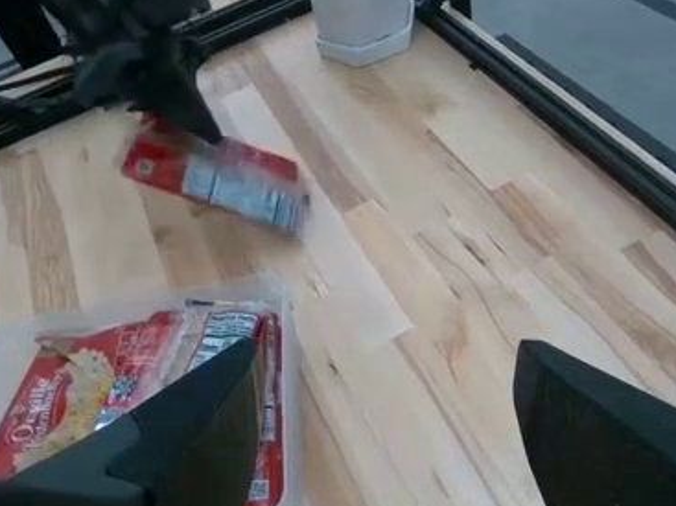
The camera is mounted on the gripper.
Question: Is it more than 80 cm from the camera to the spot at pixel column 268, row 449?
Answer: no

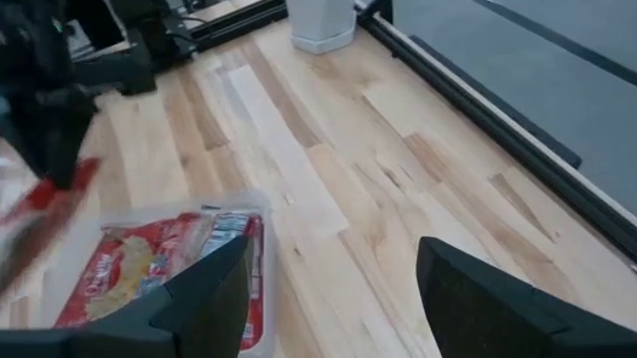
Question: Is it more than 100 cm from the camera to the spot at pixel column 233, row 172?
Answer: no

